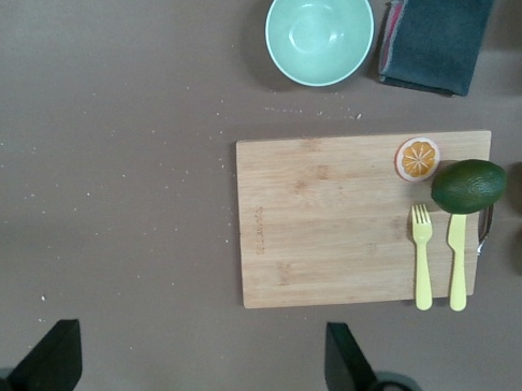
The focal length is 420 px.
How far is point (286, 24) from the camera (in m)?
0.49
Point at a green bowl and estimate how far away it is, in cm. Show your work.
Pixel: (319, 24)
Edges: (265, 29), (373, 29)
Size in the image = 373 - 265 = 108 px
Physical size ≈ 12.0 cm
Depth = focal length × physical size / size in the image = 420 × 12.0 / 108 = 46.7 cm
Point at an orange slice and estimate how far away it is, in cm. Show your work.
Pixel: (417, 160)
Edges: (395, 159), (439, 159)
Size in the image = 439 - 395 = 44 px
Physical size ≈ 5.7 cm
Depth = focal length × physical size / size in the image = 420 × 5.7 / 44 = 54.4 cm
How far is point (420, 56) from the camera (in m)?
0.50
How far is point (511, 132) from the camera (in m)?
0.54
